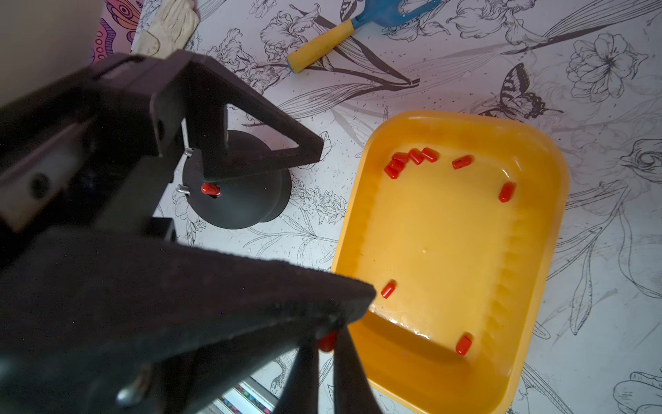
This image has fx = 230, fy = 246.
Depth reading at point (378, 184)?
29.0 cm
What distance separates point (142, 312) from point (491, 190)?
29.8 cm
Let me know the depth of point (503, 130).
20.2 cm
What's the distance from my viewpoint to point (344, 166)?
31.7 cm
Camera-to-point (460, 348) range?
24.1 cm
I want to know how far point (378, 184) is from point (344, 166).
5.4 cm
Say how far point (503, 130) is from point (447, 149).
6.6 cm
